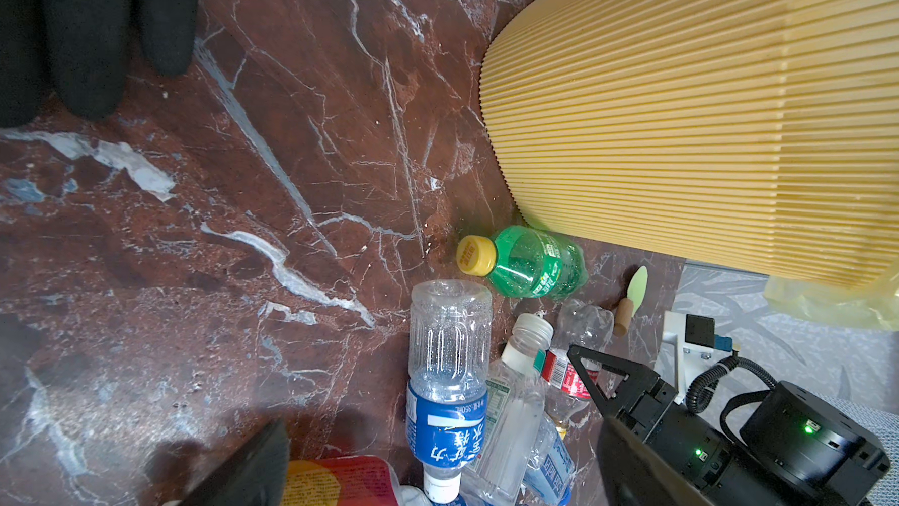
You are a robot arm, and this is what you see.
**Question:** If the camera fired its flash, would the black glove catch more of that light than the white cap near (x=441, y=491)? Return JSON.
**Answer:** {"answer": "yes"}

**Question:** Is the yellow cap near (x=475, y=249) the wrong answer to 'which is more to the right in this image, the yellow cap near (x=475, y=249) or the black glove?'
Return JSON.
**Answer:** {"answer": "no"}

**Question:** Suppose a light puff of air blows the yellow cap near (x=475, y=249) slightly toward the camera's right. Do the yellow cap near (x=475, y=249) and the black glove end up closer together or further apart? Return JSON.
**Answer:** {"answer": "further apart"}

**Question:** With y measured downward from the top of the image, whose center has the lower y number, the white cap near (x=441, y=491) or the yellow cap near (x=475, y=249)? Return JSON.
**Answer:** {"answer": "the yellow cap"}

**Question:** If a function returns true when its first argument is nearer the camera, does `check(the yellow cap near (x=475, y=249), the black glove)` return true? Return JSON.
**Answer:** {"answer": "no"}

